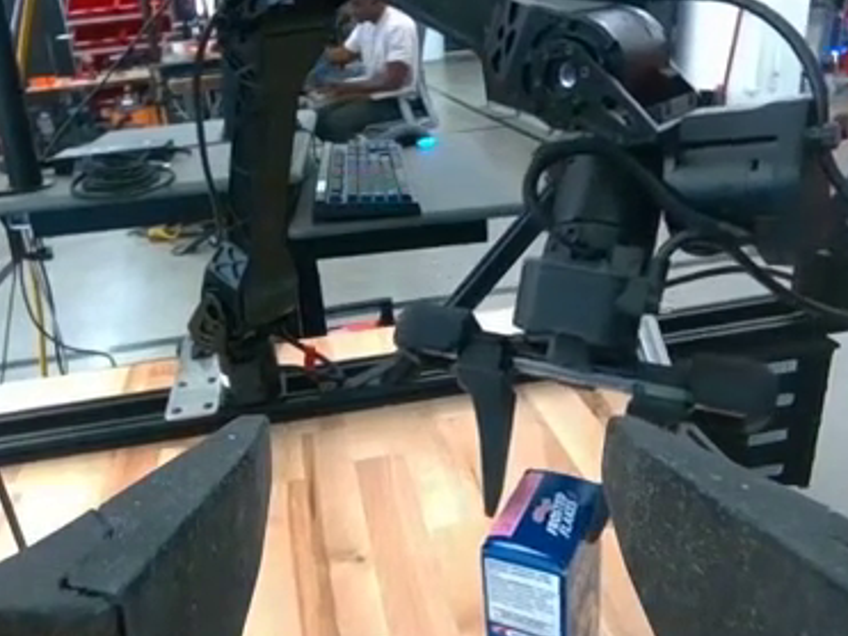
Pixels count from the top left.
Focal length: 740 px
Input: What forward distance along the gripper's axis separates the fingertips from the blue cereal box at pixel [540, 547]? Tell me briefly.
Output: That'd be 0.196 meters.
Input: image from the wrist: is it up or down to get on the blue cereal box at pixel [540, 547]
Tell me briefly.
Output: Down.
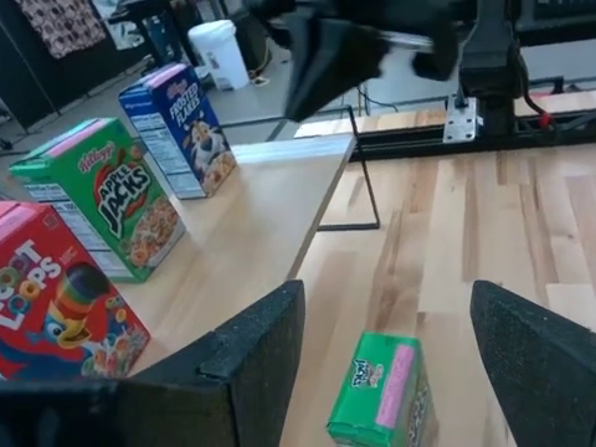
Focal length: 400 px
Input: What forward distance along the gripper's axis separates the fingertips from the blue cereal box at pixel [165, 103]? Tell me briefly.
Output: That'd be 0.293 meters.
Input: image from the wrist: is it up or down to get on the blue cereal box at pixel [165, 103]
Tell me briefly.
Output: Up.
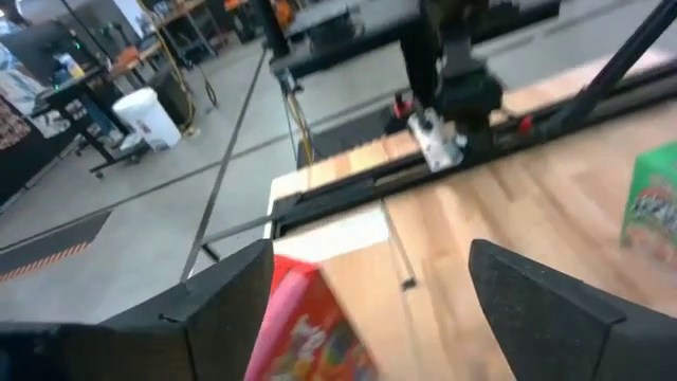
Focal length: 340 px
Input: What forward distance along the gripper's axis separates the fingertips from the red cereal box at pixel [309, 348]? Tell me briefly.
Output: That'd be 0.028 meters.
Input: image from the wrist: is it up or down to get on the red cereal box at pixel [309, 348]
Tell me briefly.
Output: Down.
